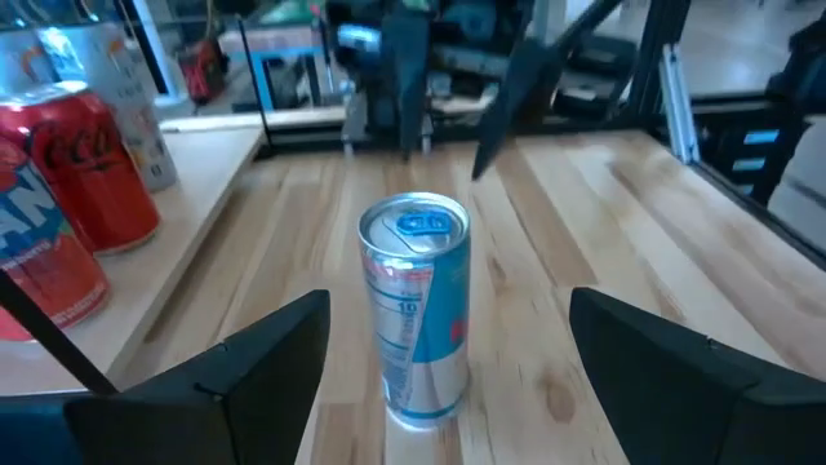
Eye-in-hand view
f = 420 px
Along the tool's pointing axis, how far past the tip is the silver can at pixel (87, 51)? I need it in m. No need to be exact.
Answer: 0.28 meters
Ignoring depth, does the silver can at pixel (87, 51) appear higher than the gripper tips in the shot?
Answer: Yes
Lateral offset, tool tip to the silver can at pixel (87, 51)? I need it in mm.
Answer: Left by 288 millimeters
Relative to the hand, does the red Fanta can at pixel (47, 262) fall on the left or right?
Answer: Left
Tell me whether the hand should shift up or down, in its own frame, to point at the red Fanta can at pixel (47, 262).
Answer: Down
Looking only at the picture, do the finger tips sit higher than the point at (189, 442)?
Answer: Yes
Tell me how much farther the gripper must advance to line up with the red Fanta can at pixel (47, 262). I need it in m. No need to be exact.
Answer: 0.13 meters
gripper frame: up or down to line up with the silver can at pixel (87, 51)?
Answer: Up
